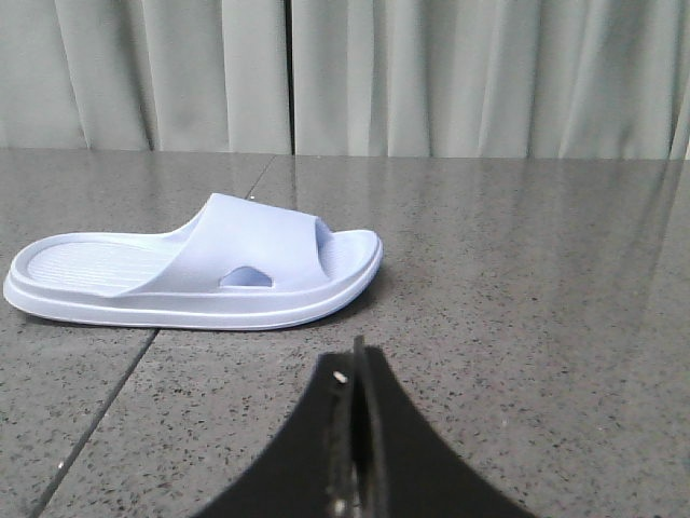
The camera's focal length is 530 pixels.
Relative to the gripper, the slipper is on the left.
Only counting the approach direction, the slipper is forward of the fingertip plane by 19 centimeters.
